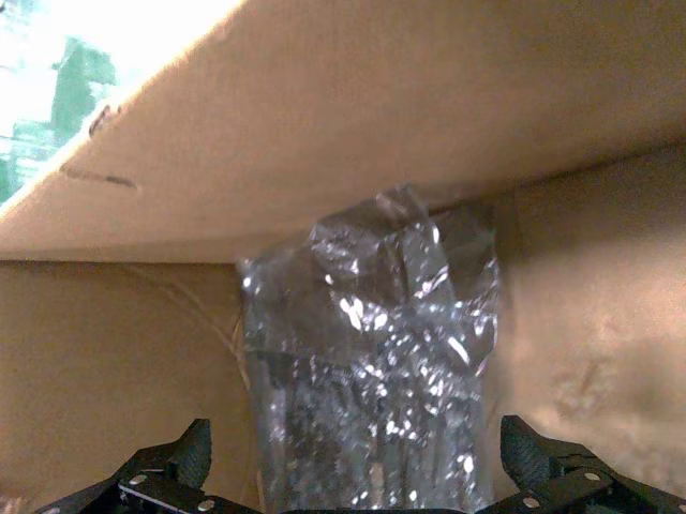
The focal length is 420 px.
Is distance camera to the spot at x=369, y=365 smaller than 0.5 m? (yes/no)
yes
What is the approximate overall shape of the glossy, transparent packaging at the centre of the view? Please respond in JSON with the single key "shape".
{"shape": "rectangular"}
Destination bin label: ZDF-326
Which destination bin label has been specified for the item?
The specified destination bin label is ZDF-326.
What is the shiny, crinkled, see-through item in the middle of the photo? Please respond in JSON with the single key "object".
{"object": "plastic bag"}
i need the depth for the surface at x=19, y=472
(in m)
Roughly 0.179 m from the viewpoint.
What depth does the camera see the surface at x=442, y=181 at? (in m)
Depth: 0.169 m.
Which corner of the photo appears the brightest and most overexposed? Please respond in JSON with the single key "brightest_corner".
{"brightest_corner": "upper left"}
